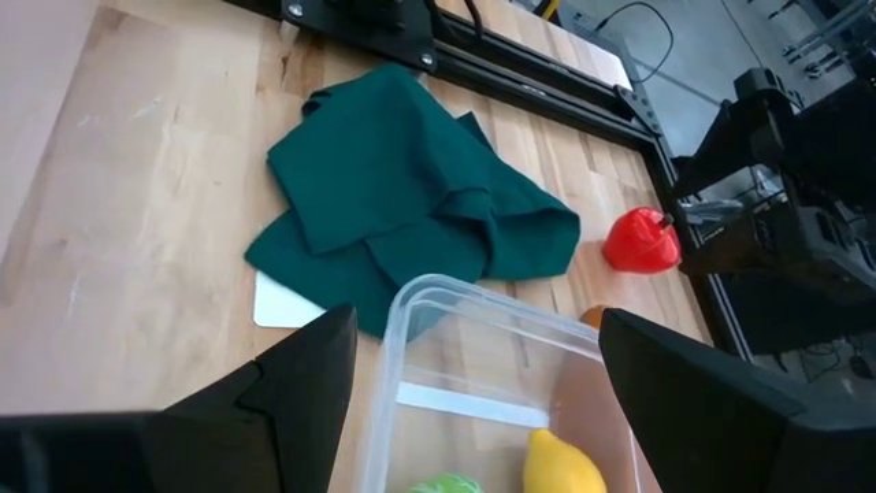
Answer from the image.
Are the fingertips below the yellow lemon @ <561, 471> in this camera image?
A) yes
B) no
B) no
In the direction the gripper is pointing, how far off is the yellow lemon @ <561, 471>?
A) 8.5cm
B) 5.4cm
A) 8.5cm
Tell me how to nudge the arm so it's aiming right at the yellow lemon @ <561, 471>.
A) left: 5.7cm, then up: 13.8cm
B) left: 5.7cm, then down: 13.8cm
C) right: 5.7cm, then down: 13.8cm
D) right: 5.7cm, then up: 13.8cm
C) right: 5.7cm, then down: 13.8cm
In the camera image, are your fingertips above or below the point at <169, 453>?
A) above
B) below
A) above
